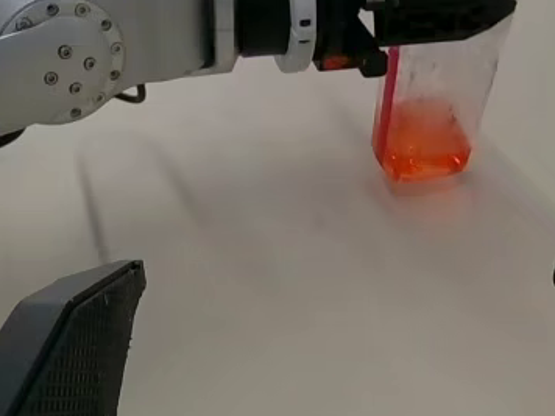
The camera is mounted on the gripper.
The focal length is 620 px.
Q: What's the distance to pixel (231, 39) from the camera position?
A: Around 30.3 centimeters.
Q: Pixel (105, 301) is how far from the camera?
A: Around 8.6 centimeters.
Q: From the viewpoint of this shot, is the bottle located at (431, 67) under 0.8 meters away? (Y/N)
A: Y.
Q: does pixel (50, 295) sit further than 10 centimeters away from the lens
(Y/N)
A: N.
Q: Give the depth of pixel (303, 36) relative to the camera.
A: Around 30.5 centimeters.
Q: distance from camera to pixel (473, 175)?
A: Around 40.6 centimeters.
